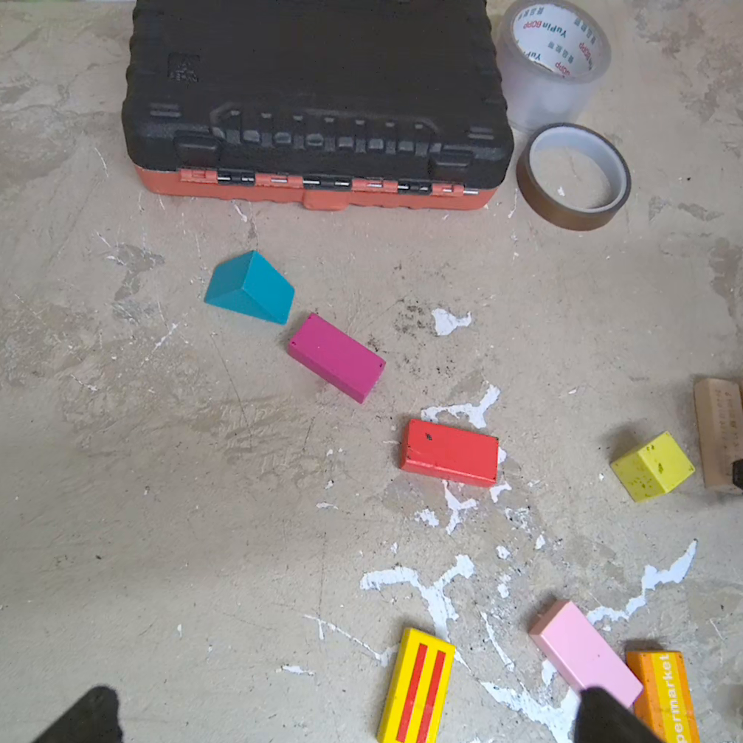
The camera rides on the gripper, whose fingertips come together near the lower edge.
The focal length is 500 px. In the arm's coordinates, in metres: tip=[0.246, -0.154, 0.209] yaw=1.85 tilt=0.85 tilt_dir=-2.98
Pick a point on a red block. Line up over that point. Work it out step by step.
Red block: pixel (446, 453)
Spot straight below the gripper: (296, 673)
Offset right in the picture ~ 0.090 m
Offset up in the picture ~ 0.119 m
Picture right, in the arm's axes = (cos(yaw), sin(yaw)) = (cos(1.85), sin(1.85)) = (-0.276, 0.961)
Picture up, in the arm's axes = (-sin(yaw), cos(yaw)) = (-0.961, -0.276)
Move = offset right * picture right + offset up * picture up = 0.090 * (-0.276, 0.961) + 0.119 * (-0.961, -0.276) = (-0.139, 0.054) m
New position = tip + move = (0.246, -0.154) + (-0.139, 0.054) = (0.107, -0.100) m
Length of the move = sqrt((-0.139)**2 + 0.054**2) = 0.149 m
Lined up before the move (within 0.02 m)? 0.149 >= 0.02, so no
